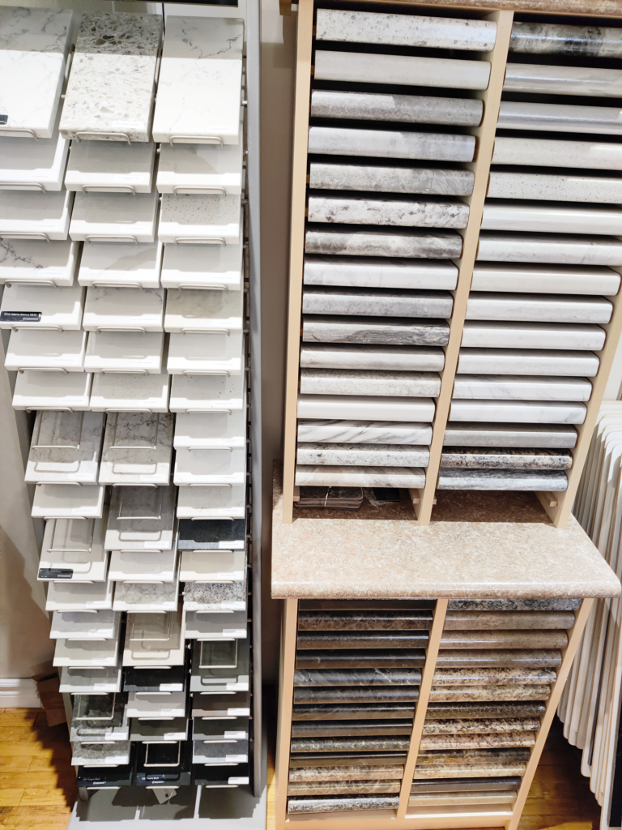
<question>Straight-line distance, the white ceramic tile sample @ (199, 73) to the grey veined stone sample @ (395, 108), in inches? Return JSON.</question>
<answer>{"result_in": 9.0}</answer>
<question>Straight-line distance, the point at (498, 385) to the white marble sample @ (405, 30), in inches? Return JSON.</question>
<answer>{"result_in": 17.6}</answer>
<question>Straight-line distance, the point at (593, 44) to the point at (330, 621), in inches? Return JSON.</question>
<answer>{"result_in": 31.1}</answer>
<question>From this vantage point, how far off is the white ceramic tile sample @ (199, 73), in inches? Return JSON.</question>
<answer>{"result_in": 41.4}</answer>
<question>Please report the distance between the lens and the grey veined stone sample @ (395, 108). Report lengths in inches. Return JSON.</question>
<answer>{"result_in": 40.6}</answer>
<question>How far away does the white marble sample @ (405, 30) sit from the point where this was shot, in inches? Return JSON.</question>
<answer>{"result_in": 39.5}</answer>
